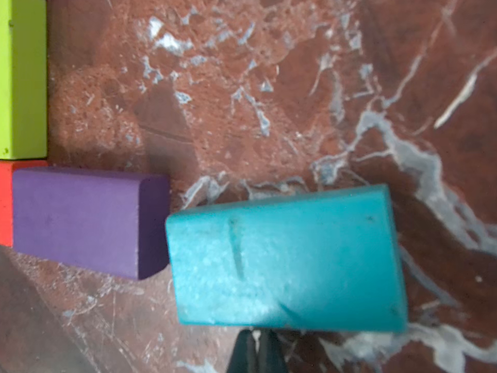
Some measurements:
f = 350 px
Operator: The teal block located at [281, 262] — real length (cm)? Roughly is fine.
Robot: The estimate for the length of the teal block located at [281, 262] is 6 cm.
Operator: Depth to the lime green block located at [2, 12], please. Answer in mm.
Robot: The depth of the lime green block located at [2, 12] is 128 mm.
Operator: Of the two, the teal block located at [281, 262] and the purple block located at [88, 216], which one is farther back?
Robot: Checking the teal block located at [281, 262] against the purple block located at [88, 216], the farther from the camera turns out to be the purple block.
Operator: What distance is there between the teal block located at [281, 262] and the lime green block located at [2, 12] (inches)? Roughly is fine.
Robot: Straight-line distance, the teal block located at [281, 262] to the lime green block located at [2, 12]: 5 in.
